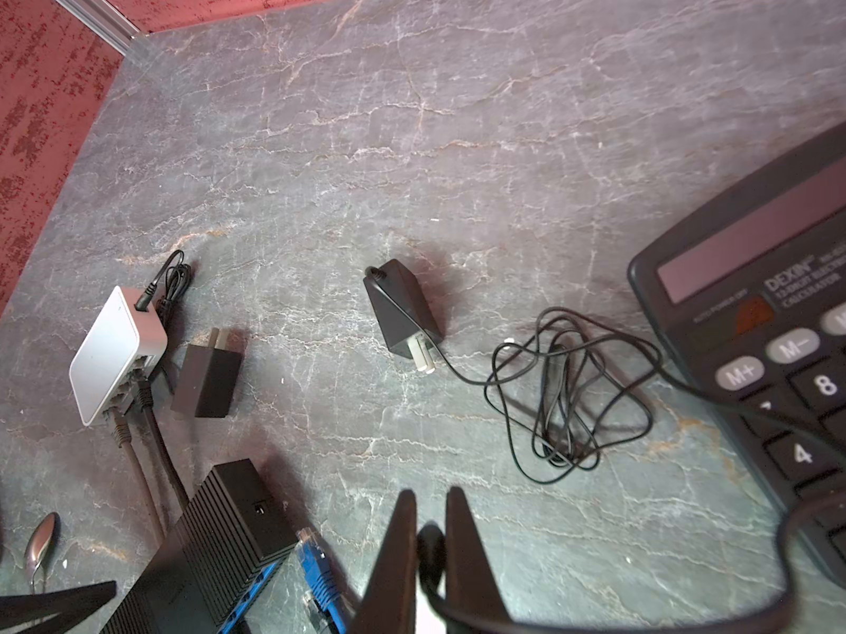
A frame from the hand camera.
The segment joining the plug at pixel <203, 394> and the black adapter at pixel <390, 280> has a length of 169 mm.
